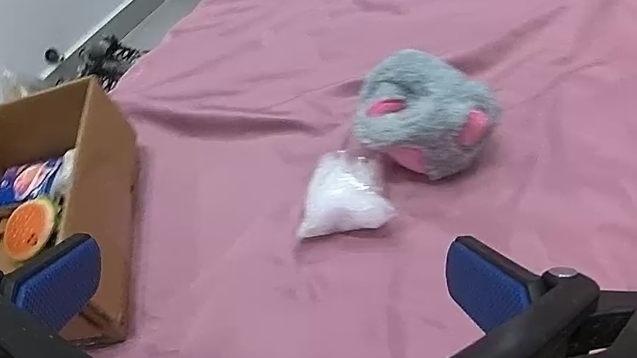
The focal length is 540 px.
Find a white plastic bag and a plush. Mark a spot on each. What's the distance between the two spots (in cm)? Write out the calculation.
White plastic bag: pixel (347, 185), depth ≈ 35.2 cm
Plush: pixel (422, 113), depth ≈ 33.2 cm
Gap across the image ≈ 6.6 cm
Depth gap = 35.2 - 33.2 = 2.0 cm
Straight-line distance = sqrt(gap across the image^2 + depth gap^2) = sqrt(6.6^2 + 2.0^2) = 6.9 cm
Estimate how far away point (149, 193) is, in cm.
45.5
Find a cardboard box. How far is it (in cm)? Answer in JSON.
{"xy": [66, 117], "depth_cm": 46.0}
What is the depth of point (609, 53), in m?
0.385
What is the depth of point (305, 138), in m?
0.442
